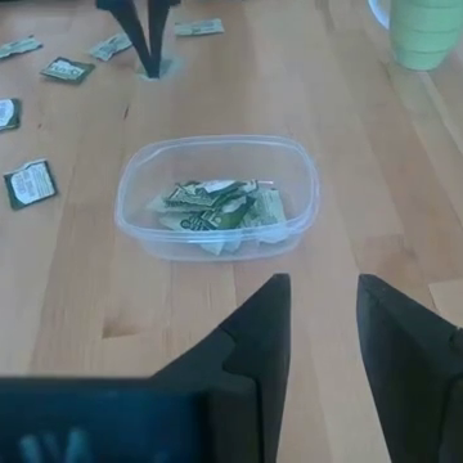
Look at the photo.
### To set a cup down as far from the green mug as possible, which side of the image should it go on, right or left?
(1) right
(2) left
(2)

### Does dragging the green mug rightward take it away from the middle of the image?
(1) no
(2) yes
(2)

